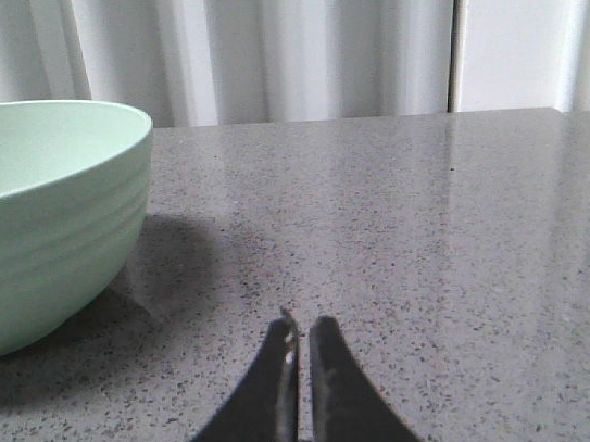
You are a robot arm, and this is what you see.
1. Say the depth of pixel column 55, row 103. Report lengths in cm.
34.1 cm.
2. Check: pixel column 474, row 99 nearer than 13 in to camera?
No.
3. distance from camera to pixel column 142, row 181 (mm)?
263 mm.
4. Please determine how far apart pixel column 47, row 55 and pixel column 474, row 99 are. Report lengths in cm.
52.2 cm.
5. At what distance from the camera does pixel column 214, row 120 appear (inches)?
26.1 in.
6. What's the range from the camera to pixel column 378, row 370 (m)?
0.240 m.
